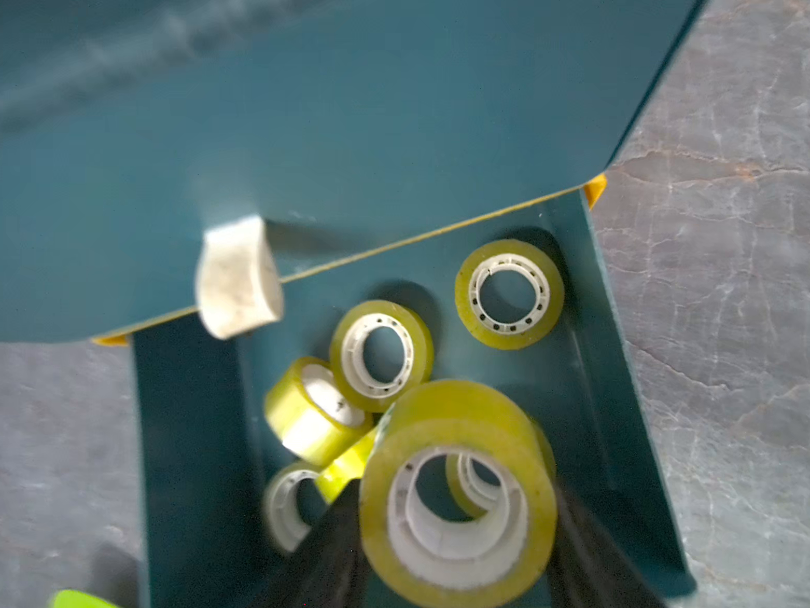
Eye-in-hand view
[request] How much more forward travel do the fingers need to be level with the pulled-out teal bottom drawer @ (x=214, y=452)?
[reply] 2.0 inches
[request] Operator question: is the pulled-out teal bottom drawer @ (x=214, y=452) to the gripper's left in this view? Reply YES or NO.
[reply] YES
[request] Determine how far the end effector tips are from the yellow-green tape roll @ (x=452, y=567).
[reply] 0.7 inches
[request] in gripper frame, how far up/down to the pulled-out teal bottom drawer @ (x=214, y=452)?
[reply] down 1.6 inches
